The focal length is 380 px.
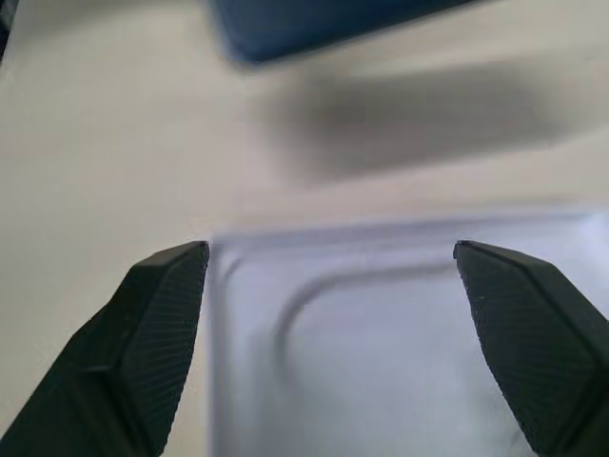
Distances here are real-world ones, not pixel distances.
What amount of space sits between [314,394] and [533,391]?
7.8cm

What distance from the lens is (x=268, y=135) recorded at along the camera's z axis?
192 mm

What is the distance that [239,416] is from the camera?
0.417 ft

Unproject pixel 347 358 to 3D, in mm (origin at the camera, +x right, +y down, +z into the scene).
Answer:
(18, 47, 137)

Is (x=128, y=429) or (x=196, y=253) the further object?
(x=196, y=253)

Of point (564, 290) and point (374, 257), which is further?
point (374, 257)

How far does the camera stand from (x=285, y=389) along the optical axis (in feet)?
0.433

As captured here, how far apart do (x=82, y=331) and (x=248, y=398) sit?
0.083 m

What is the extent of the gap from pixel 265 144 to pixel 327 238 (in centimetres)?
6.2

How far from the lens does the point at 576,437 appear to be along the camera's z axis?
6.1 cm

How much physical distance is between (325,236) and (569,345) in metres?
0.107

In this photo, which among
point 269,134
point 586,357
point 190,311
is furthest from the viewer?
point 269,134

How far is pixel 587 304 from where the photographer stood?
66mm

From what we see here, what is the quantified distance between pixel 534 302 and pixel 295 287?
0.306 feet

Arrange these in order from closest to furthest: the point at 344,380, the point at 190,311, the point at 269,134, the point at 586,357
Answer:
the point at 586,357 < the point at 190,311 < the point at 344,380 < the point at 269,134

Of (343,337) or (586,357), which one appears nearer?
(586,357)

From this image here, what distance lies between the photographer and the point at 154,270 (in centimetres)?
7.3

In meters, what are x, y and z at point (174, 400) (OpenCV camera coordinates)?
(-0.024, 0.033, 0.071)

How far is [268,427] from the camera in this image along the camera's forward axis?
0.413 feet

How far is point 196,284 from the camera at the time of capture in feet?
0.296

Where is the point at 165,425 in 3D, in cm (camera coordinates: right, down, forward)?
(-2.4, 3.6, 6.7)

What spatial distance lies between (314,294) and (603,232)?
5.35 inches

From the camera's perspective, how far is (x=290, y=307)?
0.146 metres
